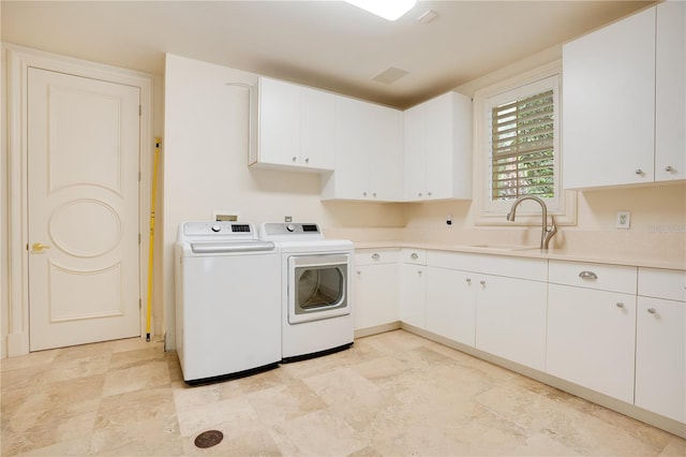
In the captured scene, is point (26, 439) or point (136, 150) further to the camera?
point (136, 150)

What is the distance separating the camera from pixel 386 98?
396 cm

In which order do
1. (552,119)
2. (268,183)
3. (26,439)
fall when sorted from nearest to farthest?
(26,439) < (552,119) < (268,183)

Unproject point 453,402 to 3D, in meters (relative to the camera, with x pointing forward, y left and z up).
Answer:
(2.03, -0.67, -1.06)

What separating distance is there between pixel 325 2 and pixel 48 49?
242 cm

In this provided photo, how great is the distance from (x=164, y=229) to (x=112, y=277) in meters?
0.85

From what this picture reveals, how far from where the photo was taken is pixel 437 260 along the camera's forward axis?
118 inches

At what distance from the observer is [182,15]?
234 centimetres

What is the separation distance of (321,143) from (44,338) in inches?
117

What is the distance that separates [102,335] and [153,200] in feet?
4.35

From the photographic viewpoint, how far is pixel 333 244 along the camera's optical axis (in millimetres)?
2838

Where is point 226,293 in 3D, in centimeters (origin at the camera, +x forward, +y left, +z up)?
(232, 81, -45)

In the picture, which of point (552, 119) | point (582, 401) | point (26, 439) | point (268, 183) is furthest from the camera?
point (268, 183)

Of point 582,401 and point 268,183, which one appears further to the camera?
point 268,183

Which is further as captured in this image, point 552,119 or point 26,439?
point 552,119

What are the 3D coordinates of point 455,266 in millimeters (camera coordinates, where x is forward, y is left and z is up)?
(2836, -950, -323)

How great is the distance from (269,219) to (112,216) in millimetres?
1444

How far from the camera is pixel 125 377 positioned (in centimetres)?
236

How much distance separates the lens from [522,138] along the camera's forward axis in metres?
3.00

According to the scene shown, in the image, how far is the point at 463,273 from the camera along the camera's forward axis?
276 cm

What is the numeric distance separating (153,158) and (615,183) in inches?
148

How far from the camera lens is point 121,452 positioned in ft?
5.18

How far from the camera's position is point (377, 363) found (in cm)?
263
